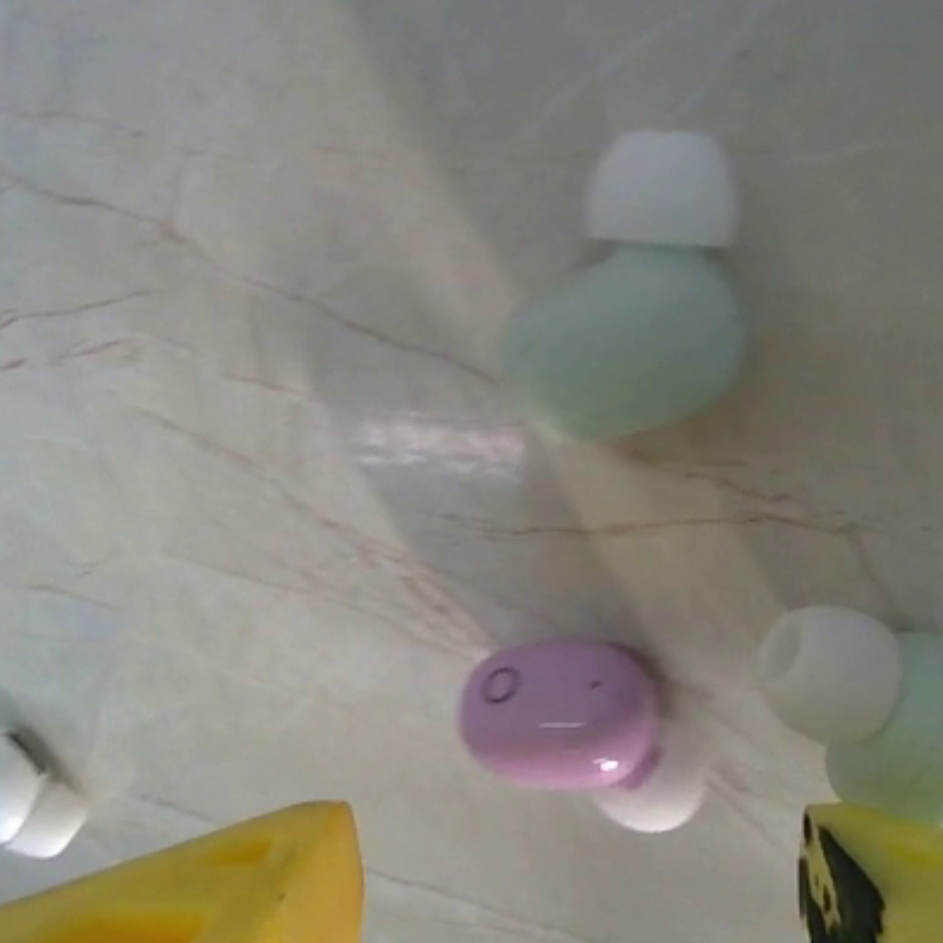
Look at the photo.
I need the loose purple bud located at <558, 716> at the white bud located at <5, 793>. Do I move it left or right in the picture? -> Left.
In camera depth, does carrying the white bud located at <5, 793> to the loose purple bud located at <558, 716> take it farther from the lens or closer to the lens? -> Closer.
